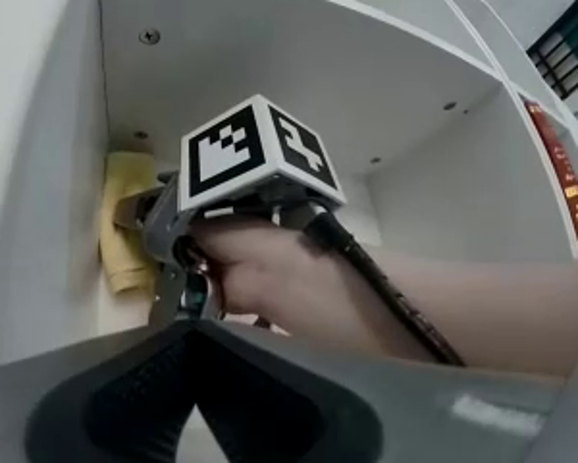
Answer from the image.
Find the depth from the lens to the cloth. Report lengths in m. About 0.248 meters.
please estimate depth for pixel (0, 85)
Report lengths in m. About 0.046 meters.
